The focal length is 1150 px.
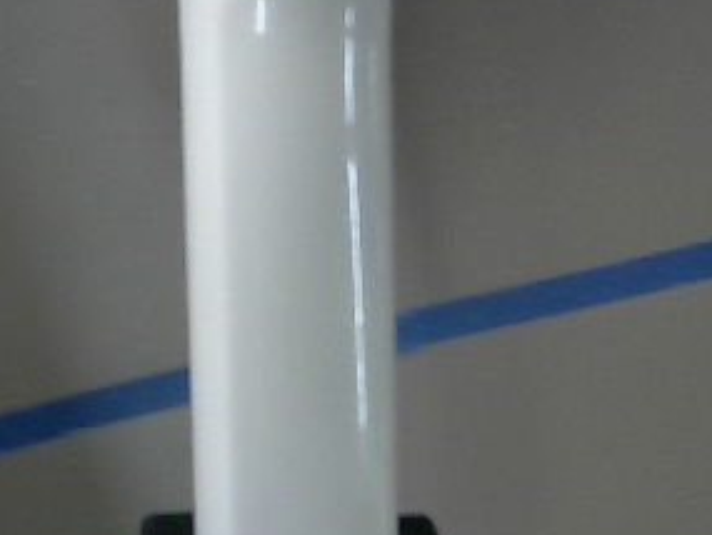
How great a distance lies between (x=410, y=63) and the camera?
25.3 cm

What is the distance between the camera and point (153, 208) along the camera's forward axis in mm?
253

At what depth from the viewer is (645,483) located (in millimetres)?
309

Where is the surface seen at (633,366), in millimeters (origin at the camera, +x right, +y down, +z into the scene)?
(67, 23, 295)

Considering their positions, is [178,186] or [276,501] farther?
[178,186]

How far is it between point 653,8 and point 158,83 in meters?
0.110

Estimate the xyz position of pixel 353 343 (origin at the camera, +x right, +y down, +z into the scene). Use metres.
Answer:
(0.000, 0.009, 0.137)

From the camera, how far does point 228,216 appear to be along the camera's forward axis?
134mm

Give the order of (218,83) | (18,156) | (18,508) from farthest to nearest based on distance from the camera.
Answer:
(18,508), (18,156), (218,83)

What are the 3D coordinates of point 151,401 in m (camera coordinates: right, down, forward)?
(-0.048, 0.031, 0.271)

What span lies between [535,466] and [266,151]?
7.38 inches

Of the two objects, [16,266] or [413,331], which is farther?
[413,331]

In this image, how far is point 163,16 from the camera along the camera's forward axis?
23.8cm

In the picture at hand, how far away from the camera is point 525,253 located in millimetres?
277

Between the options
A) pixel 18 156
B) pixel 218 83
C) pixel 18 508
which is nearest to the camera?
pixel 218 83

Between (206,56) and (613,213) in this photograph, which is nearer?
(206,56)

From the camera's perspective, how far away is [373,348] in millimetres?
139

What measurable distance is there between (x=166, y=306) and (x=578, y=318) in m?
0.099

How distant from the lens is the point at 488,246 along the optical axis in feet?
0.899

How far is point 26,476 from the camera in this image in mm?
272

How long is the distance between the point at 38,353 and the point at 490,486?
117 millimetres

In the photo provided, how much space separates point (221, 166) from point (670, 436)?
20.2 centimetres

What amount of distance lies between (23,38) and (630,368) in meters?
0.165
